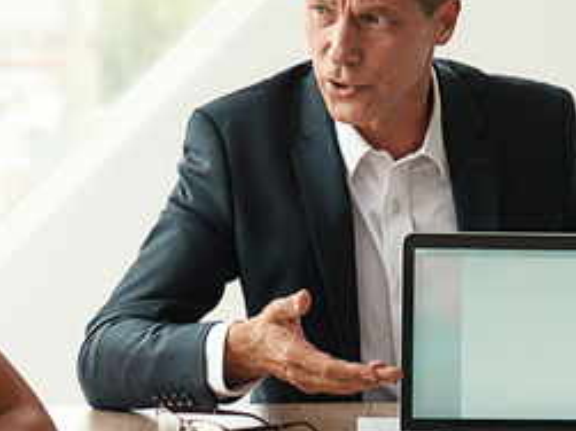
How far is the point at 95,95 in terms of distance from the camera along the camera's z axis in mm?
4277

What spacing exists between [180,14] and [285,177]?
1.70 meters

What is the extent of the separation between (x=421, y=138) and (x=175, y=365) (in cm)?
62

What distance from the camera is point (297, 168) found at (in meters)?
2.62

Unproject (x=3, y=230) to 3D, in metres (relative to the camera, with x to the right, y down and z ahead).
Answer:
(-0.67, 0.04, 4.19)

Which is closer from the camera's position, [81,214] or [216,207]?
[216,207]

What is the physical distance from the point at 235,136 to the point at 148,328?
14.6 inches

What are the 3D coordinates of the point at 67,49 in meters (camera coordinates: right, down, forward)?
(-0.54, -0.41, 4.36)

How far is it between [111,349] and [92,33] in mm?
2052

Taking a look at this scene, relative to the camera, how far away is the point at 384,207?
2651 millimetres

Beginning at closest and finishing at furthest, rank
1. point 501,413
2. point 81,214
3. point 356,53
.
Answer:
point 501,413
point 356,53
point 81,214

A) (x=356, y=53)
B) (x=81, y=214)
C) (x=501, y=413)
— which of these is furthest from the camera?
(x=81, y=214)

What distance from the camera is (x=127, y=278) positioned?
2.61m

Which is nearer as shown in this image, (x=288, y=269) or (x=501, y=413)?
(x=501, y=413)

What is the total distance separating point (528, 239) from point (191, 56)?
209 centimetres

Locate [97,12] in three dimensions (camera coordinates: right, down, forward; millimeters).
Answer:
(-468, -505, 4340)

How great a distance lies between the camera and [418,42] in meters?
2.63

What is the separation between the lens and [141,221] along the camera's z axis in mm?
4064

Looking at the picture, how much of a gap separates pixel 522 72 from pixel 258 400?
1.57 m

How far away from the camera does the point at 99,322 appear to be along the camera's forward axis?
2493 mm

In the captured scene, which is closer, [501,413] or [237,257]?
[501,413]

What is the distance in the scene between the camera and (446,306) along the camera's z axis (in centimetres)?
212

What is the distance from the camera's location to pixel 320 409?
7.85ft
